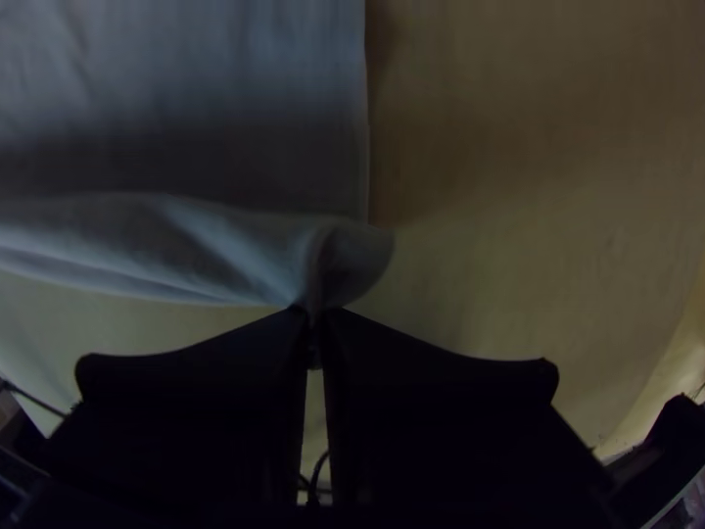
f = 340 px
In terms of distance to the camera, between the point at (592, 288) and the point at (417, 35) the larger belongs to the point at (592, 288).
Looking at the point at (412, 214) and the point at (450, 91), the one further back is the point at (412, 214).
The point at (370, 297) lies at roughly 17.9 cm from the camera.
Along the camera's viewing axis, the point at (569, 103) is 13.2 cm out.
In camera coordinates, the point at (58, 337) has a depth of 21.4 cm.
